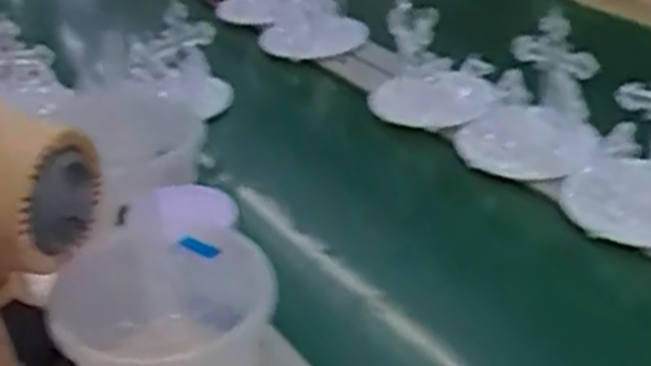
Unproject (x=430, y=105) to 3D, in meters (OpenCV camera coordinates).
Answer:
(0.106, -0.079, 0.918)

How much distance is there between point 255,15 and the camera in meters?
1.156

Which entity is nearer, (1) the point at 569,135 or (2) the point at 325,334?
(2) the point at 325,334

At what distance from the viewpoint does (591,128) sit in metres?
0.845

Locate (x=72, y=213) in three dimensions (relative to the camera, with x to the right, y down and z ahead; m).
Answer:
(-0.124, 0.015, 0.419)

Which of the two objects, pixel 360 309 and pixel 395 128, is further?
pixel 395 128

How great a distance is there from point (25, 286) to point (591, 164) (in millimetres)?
572

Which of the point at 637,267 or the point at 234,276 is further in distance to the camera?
the point at 637,267

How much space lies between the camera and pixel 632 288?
81.2 cm

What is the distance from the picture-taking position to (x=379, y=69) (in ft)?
3.490

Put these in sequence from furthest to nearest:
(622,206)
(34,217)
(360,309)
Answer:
(622,206) > (360,309) > (34,217)

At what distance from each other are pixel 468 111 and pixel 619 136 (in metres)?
0.185

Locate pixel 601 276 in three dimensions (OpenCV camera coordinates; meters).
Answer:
(0.261, 0.090, 0.848)

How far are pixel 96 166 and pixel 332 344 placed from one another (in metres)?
0.322

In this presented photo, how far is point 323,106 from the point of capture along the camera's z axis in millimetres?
1075

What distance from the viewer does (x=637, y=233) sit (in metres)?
0.767

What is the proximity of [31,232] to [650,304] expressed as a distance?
0.585 m

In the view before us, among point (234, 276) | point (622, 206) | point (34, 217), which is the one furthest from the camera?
point (622, 206)

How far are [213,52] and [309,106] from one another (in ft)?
0.439

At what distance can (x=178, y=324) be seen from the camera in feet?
1.365

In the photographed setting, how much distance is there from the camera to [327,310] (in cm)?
67.2

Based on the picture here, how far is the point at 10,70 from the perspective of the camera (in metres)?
0.906

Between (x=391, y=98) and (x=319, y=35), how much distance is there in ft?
0.791
